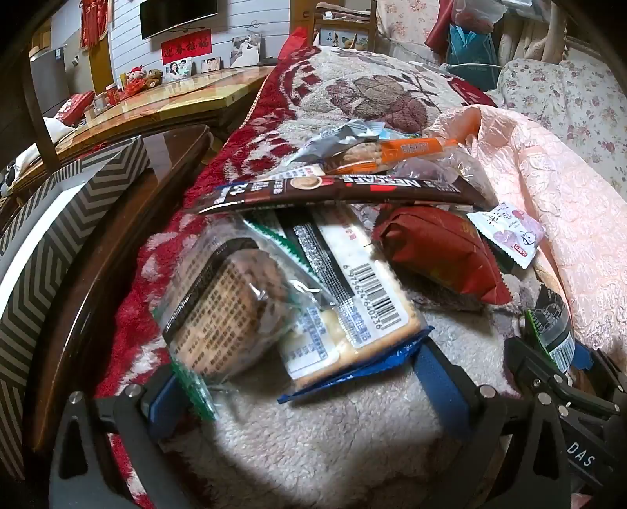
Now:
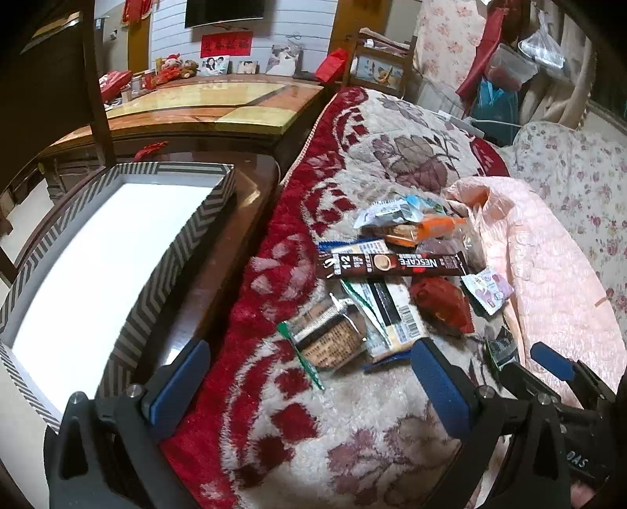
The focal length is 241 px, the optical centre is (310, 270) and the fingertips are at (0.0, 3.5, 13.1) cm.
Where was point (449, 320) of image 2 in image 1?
[461, 284]
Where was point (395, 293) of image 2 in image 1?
[340, 243]
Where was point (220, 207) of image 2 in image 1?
[123, 185]
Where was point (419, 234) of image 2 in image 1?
[386, 156]
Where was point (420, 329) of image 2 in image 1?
[401, 309]
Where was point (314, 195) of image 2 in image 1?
[247, 149]
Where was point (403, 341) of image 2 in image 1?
[363, 340]
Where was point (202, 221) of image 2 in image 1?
[91, 202]
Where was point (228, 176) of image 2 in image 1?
[131, 148]
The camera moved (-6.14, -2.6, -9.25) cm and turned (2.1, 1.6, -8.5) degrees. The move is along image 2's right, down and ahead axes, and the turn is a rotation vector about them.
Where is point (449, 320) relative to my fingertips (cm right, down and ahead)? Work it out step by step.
Match in image 1: (461, 284)
Lens distortion: too large to triangulate
Depth ≈ 18.5 cm
Right of the camera ≈ 12.4 cm
Down from the camera ≈ 4.5 cm
From the fingertips = (right, down, depth) − fingertips = (12.4, 4.5, 18.5) − (0.0, 3.5, 13.1) = (12.4, 1.0, 5.4) cm
Would the fingertips close on that exact spot? no
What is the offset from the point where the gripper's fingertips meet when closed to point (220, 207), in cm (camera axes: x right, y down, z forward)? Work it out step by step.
Match in image 1: (123, 185)
Lens distortion: too large to triangulate
Depth ≈ 25.3 cm
Right of the camera ≈ -10.2 cm
Down from the camera ≈ -7.1 cm
From the fingertips = (right, down, depth) − fingertips = (-10.2, -7.1, 25.3) − (0.0, 3.5, 13.1) = (-10.2, -10.6, 12.2) cm
Would the fingertips close on that exact spot? no
